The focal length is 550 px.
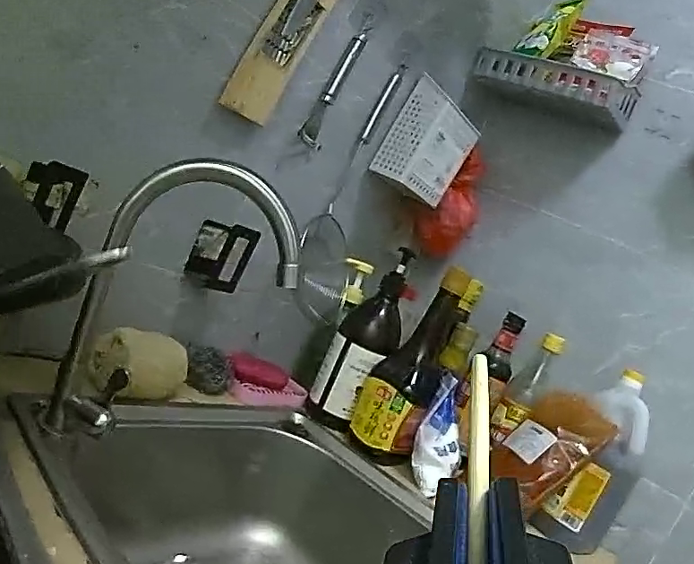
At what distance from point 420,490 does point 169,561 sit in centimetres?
31.9

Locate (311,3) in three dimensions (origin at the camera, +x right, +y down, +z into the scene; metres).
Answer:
(-0.057, -0.326, 0.589)

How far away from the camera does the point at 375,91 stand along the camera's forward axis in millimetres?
741

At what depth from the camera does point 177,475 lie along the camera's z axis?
0.559m

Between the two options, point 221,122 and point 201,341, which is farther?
point 201,341

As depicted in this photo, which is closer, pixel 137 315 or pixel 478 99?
pixel 137 315

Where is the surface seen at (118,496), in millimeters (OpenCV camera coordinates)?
(-242, 203, 496)

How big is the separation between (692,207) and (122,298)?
78.6 centimetres

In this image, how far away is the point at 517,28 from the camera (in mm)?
900

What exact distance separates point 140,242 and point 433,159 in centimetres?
42.3

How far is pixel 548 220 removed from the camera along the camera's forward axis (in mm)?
836

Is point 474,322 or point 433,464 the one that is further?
point 474,322

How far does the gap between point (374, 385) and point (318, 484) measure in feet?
0.477

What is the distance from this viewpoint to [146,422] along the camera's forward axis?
20.54 inches

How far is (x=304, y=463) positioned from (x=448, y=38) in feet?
2.131

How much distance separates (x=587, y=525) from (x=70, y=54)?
80.7 cm

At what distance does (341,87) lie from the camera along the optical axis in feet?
2.257

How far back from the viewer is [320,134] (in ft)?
2.323

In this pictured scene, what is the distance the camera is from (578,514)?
2.017ft

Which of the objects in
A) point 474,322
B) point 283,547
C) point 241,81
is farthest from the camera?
point 474,322

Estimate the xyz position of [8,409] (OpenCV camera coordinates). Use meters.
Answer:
(-0.309, 0.097, 0.415)

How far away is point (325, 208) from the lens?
771mm

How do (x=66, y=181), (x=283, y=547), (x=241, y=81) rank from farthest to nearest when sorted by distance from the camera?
(x=283, y=547) > (x=241, y=81) > (x=66, y=181)
